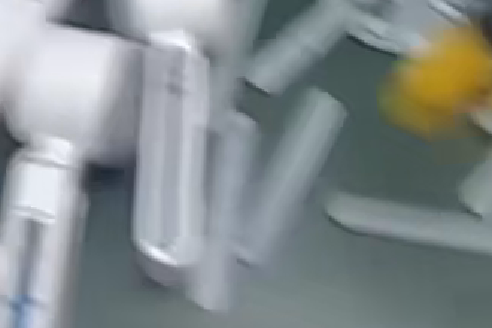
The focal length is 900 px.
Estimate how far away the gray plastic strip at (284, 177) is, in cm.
42.1
